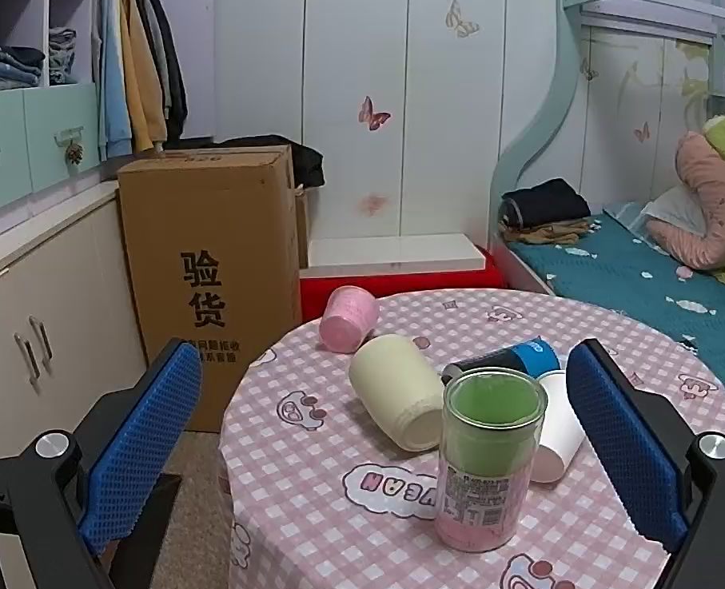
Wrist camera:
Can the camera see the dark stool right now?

nope

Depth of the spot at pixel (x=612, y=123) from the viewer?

179.1cm

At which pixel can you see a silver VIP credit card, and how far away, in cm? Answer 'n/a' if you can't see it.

n/a

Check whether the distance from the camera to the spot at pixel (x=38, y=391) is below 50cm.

nope

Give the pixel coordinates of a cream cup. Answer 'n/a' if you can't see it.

(x=396, y=391)

